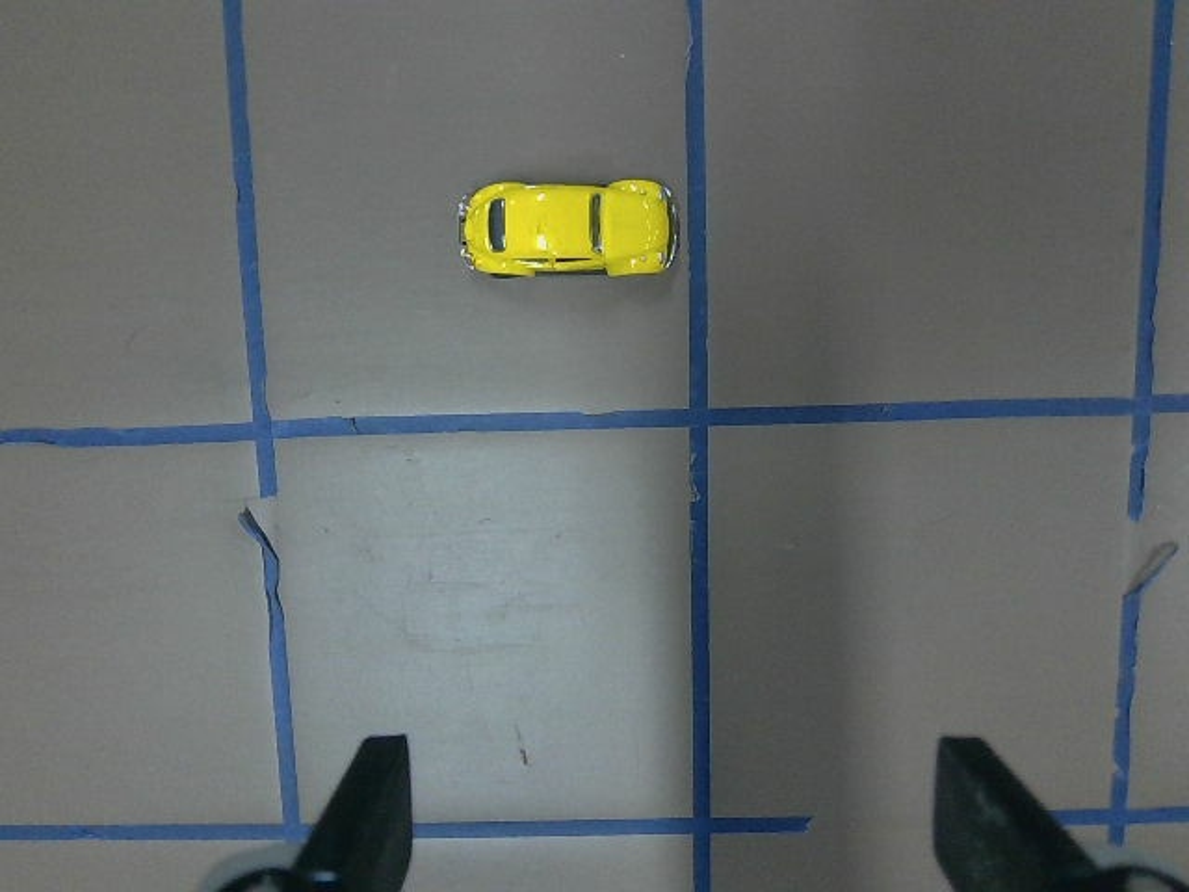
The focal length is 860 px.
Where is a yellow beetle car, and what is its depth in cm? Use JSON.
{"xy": [517, 227], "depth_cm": 42.9}
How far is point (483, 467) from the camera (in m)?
0.480
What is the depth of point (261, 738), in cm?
50.2
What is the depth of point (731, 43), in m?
0.449
